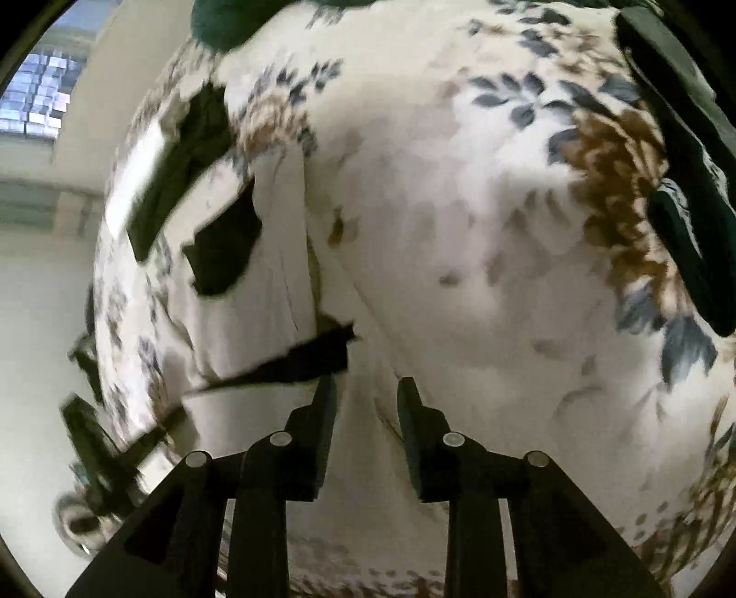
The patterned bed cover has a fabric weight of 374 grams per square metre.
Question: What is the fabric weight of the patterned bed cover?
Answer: The bed cover's fabric weight is 374 grams per square metre.

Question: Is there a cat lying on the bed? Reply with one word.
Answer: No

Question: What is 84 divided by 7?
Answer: 84 divided by 7 is 12.

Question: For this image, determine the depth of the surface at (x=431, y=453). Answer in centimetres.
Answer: 7.2 centimeters.

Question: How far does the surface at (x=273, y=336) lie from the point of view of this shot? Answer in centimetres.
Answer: 24.3 centimeters.

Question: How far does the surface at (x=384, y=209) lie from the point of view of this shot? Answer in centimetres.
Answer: 20.4 centimeters.

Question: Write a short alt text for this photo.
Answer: A black two-fingered gripper hovers over a bed with a flowery cover and some dark and pale fabric items lying on it.

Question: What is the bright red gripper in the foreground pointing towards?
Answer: The gripper is black, not red; it points towards the bedding.

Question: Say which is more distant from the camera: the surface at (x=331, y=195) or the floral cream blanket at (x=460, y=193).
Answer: The surface at (x=331, y=195).

